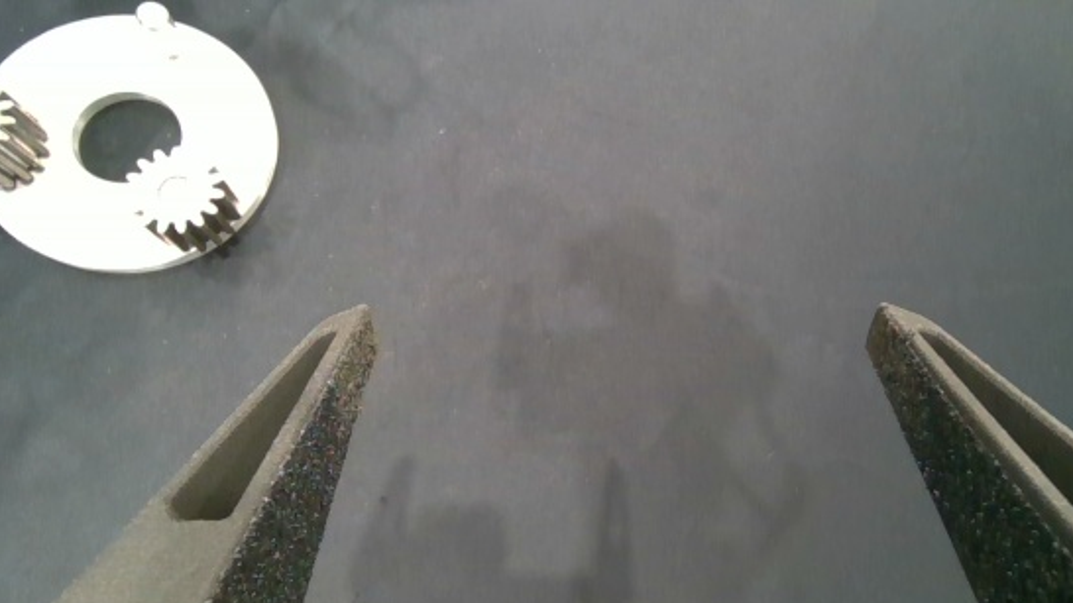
Q: check: width of the gear @ (189,213) < 10 cm? Write 1 for yes and 0 for no.
A: 1
